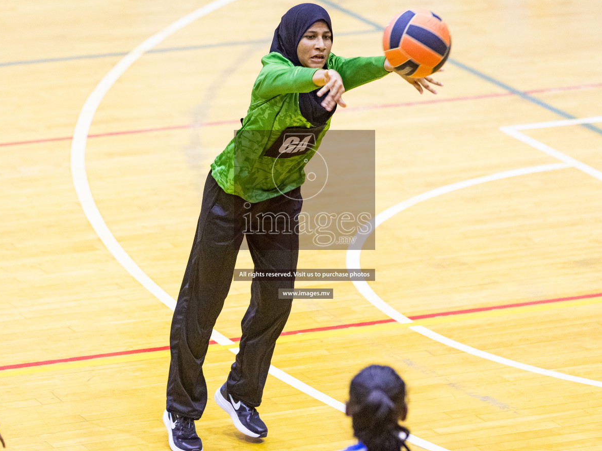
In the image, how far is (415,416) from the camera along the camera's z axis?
1133 centimetres

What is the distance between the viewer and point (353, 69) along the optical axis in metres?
9.76

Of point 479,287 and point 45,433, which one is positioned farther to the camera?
point 479,287

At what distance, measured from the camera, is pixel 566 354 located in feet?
41.2

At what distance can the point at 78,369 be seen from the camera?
12.1 meters

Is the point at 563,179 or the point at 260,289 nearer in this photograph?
the point at 260,289

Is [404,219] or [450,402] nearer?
[450,402]

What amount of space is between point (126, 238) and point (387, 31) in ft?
20.1

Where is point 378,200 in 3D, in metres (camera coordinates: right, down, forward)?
(0.62, -0.20, 16.86)

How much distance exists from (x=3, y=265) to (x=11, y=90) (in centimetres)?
667

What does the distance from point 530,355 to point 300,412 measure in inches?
70.4

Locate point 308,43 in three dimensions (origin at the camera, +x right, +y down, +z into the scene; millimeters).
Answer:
(32, -819, 9519)

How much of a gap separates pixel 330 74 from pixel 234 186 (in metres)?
1.63

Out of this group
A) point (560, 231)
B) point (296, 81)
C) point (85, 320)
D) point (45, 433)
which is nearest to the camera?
point (296, 81)

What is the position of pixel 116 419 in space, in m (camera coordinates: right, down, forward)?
(-0.97, 1.02, 11.17)

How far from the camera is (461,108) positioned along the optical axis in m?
20.5

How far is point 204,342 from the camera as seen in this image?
414 inches

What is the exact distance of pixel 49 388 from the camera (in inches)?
462

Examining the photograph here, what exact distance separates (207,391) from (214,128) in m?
8.69

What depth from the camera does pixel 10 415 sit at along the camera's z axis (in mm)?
11172

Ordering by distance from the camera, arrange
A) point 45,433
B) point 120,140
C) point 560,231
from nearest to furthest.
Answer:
point 45,433 < point 560,231 < point 120,140

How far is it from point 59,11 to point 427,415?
1537 centimetres

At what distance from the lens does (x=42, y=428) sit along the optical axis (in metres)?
11.0
